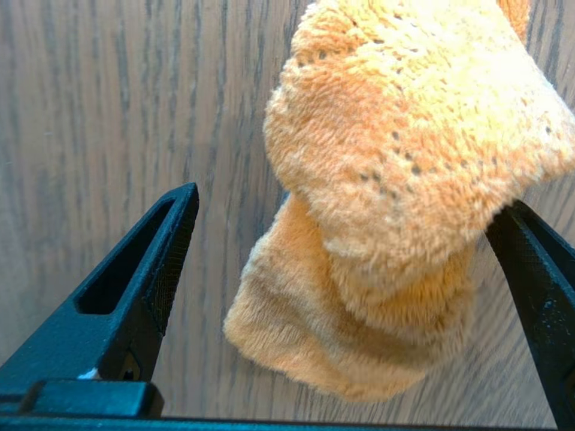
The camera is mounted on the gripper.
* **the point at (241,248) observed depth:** 6.2 inches
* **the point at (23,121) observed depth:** 5.9 inches
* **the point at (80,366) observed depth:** 2.6 inches
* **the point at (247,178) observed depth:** 5.8 inches
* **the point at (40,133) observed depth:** 5.9 inches
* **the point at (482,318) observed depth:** 6.0 inches
